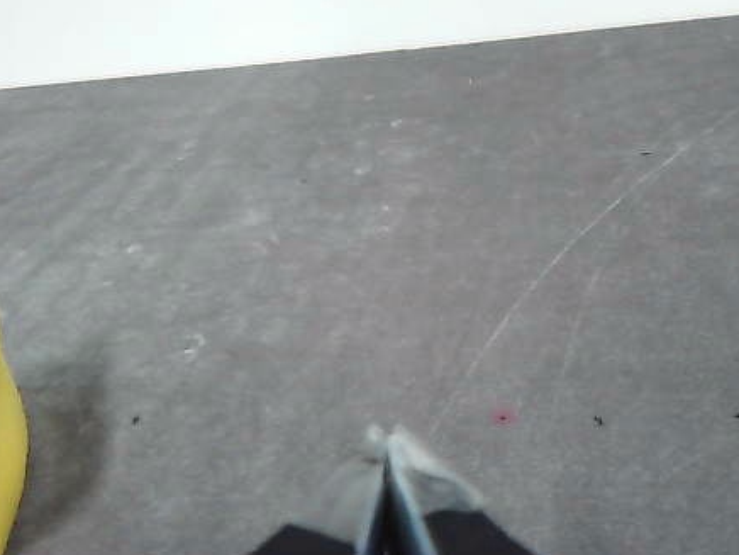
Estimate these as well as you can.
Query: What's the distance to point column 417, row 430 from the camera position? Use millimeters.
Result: The distance between the lens and point column 417, row 430 is 303 mm.
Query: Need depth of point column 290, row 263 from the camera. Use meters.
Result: Looking through the camera, point column 290, row 263 is about 0.430 m away.
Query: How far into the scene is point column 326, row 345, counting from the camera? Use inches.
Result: The distance from the camera to point column 326, row 345 is 14.2 in.
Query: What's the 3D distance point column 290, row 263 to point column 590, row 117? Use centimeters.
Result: The segment joining point column 290, row 263 and point column 590, row 117 has a length of 25.7 cm.
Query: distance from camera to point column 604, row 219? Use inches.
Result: From the lens, point column 604, row 219 is about 16.6 in away.
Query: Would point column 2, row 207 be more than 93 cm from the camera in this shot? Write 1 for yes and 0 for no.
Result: 0
